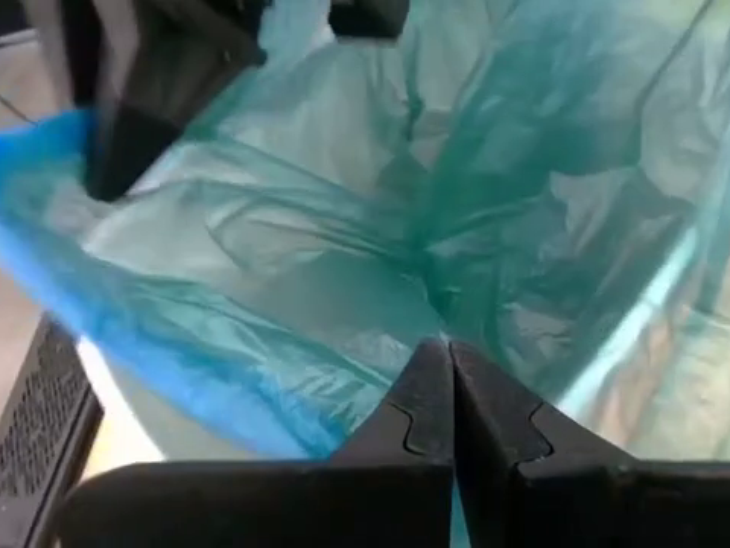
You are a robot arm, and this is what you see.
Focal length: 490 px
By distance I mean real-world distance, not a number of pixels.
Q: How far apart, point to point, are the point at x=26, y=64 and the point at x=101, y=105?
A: The distance is about 3.508 metres.
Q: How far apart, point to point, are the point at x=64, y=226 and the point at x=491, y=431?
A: The distance is about 0.160 metres.
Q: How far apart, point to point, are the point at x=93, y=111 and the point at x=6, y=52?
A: The distance is about 3.781 metres.
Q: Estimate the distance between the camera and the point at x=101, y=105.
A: I'd estimate 0.179 metres.
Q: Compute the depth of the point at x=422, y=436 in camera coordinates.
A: It's about 0.063 metres away.
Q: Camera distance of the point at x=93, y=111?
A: I'd say 0.182 metres.
